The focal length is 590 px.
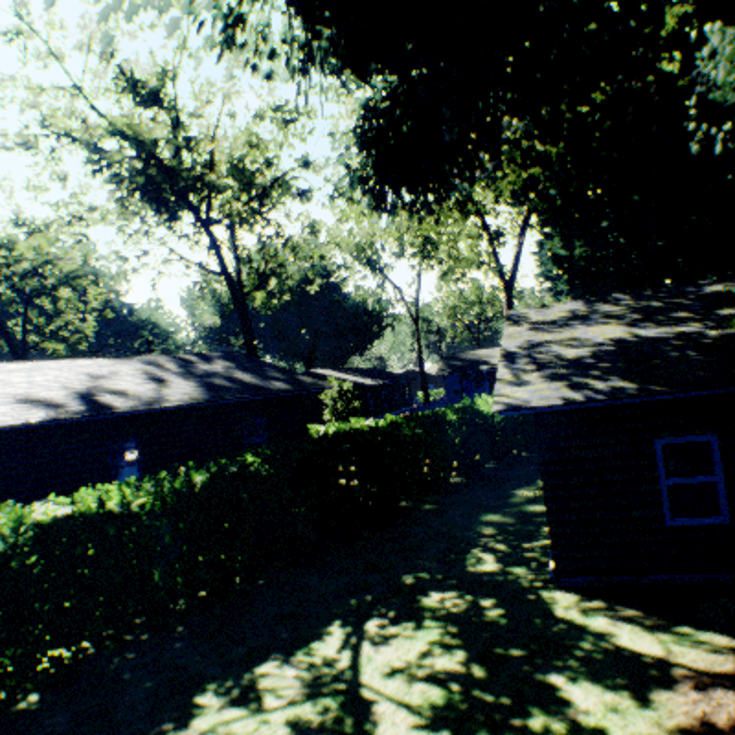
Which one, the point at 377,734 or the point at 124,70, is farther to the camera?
the point at 124,70

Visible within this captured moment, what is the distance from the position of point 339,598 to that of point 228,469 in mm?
3583

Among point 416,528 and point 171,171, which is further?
point 171,171

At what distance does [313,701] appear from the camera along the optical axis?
8.31 m

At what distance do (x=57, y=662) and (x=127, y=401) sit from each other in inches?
398

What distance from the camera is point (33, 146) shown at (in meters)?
28.8

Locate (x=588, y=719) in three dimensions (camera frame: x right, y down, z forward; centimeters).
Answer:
(267, 422, 699)

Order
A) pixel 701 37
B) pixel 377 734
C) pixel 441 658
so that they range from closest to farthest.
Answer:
pixel 377 734
pixel 441 658
pixel 701 37

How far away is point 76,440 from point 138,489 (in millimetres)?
6790

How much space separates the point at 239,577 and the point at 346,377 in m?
45.2

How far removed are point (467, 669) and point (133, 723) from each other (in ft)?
15.8

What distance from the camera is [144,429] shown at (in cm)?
1938

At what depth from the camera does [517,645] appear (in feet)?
29.8

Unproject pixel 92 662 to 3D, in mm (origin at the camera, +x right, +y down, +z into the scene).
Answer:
(-4915, 5303, 10723)

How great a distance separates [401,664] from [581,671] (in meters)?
2.64

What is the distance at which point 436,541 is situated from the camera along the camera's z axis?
1555 cm

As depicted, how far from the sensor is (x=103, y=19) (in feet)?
42.9

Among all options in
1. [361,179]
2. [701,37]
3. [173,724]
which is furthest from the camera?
[361,179]

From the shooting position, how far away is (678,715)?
6.81 m

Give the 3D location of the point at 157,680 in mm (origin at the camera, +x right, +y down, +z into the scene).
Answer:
(-3385, 5071, 9626)

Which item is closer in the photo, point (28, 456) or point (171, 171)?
point (28, 456)

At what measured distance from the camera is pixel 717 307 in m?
12.6

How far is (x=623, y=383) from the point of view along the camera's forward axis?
32.9 feet
